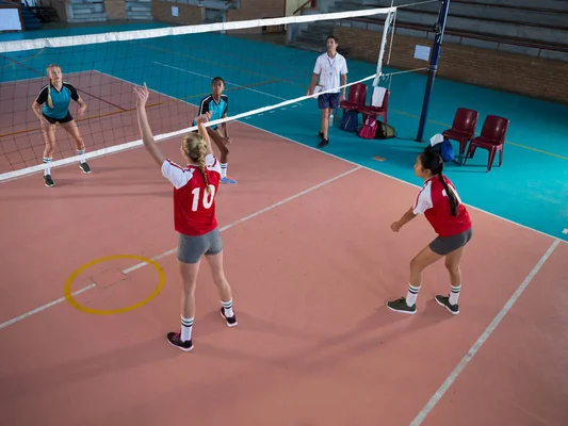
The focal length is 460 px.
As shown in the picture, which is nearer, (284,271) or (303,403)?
(303,403)

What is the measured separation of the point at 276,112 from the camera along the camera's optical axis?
460 inches

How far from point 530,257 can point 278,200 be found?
3658 millimetres

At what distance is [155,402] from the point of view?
155 inches

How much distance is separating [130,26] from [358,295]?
74.9 feet

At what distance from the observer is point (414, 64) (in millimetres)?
17029

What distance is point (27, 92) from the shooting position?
1233 cm

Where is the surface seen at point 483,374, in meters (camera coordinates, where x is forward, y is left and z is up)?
(4.41, -1.90, -1.54)

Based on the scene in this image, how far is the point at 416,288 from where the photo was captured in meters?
5.00

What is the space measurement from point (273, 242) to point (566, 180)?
5.99 m

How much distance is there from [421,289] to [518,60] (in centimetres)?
1193

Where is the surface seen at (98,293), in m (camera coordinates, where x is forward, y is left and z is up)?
(5.15, 2.10, -0.91)

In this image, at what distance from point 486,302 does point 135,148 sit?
6.72 metres

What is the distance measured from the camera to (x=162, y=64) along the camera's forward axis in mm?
16156

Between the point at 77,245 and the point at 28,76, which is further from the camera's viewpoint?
the point at 28,76

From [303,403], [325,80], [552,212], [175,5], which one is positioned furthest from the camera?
[175,5]

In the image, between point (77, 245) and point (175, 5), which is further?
point (175, 5)

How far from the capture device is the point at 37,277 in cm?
535

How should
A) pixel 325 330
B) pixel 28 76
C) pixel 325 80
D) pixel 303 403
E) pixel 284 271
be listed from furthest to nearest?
pixel 28 76
pixel 325 80
pixel 284 271
pixel 325 330
pixel 303 403

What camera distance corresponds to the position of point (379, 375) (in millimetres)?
4346

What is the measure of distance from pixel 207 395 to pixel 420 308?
2600 mm

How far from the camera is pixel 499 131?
8.91 meters

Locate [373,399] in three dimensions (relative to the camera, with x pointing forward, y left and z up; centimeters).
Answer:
(409, -80, -166)
